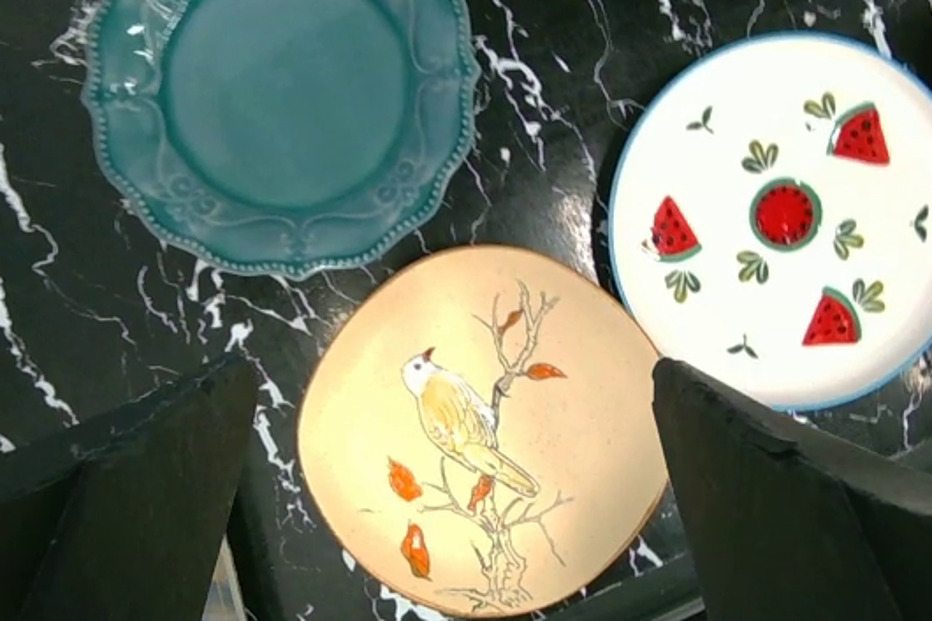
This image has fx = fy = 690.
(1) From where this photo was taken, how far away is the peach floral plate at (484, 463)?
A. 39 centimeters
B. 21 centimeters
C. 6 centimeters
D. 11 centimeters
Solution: A. 39 centimeters
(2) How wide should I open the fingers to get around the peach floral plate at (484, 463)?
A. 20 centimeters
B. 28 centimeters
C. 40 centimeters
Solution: A. 20 centimeters
